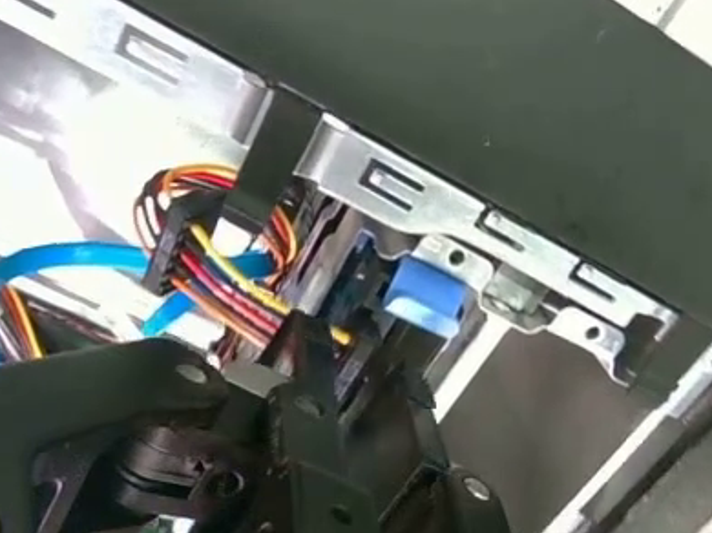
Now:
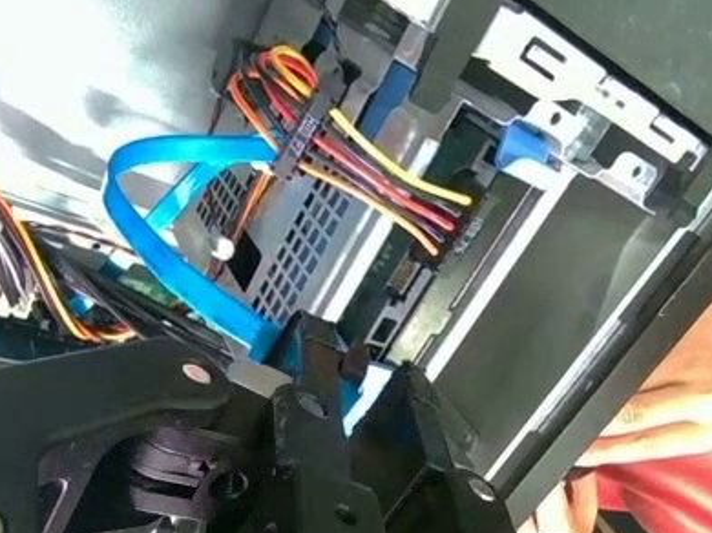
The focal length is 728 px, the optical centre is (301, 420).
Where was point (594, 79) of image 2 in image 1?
[470, 213]
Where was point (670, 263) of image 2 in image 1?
[654, 451]
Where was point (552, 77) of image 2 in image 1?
[409, 207]
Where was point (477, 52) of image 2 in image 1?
[298, 170]
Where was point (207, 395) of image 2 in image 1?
on the gripper
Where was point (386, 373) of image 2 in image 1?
hidden
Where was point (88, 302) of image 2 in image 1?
hidden
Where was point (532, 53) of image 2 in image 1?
[375, 178]
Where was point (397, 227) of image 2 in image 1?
hidden
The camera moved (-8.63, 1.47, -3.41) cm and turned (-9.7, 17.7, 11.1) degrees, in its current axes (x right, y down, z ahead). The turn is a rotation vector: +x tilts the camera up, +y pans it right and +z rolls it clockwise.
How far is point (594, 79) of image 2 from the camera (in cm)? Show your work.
Match in image 1: (470, 213)
Lens distortion: small
With the camera's turn undone = (470, 213) rotated by (9.7, -17.7, -11.1) degrees = (189, 67)
Parallax in x = 189 - 594 = -405 px
Pixels from centre = 189 - 301 = -112 px
Depth = (focal length * move right - pixels from centre * move ahead) / parallax = (728 * (-8.63) - (-112) * (-3.41)) / (-405) = (-6282.64 - 381.92) / (-405) = -6664.56 / (-405) = 16.5 cm
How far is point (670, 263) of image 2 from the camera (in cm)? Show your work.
Match in image 1: (654, 451)
Lens distortion: small
With the camera's turn undone = (654, 451) rotated by (9.7, -17.7, -11.1) degrees = (397, 287)
Parallax in x = 397 - 670 = -273 px
Pixels from centre = 397 - 301 = 96 px
Depth = (focal length * move right - pixels from centre * move ahead) / parallax = (728 * (-8.63) - 96 * (-3.41)) / (-273) = (-6282.64 - (-327.36)) / (-273) = -5955.28 / (-273) = 21.8 cm
